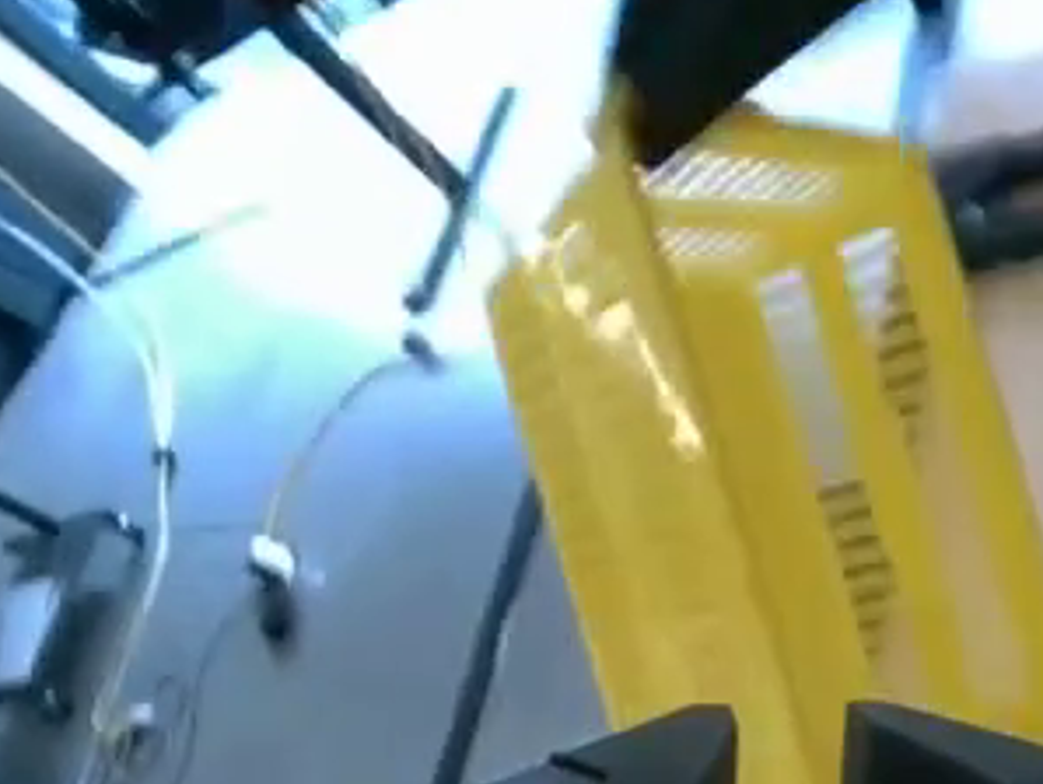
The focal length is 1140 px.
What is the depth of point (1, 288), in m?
3.984
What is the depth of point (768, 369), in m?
0.258
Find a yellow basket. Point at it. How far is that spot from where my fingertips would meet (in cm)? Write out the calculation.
Where the fingertips would meet: at (788, 756), depth ≈ 11.0 cm
Yellow basket: at (789, 512), depth ≈ 25.6 cm
Forward = object depth − fingertip depth = 25.6 − 11.0 = 14.6 cm
Right of the fingertips ≈ 1.4 cm
Down from the fingertips ≈ -2.9 cm
Distance = √(forward² + right² + down²) = √(14.6² + 1.4² + (-2.9)²) = 15.0 cm
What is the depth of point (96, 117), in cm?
404.5
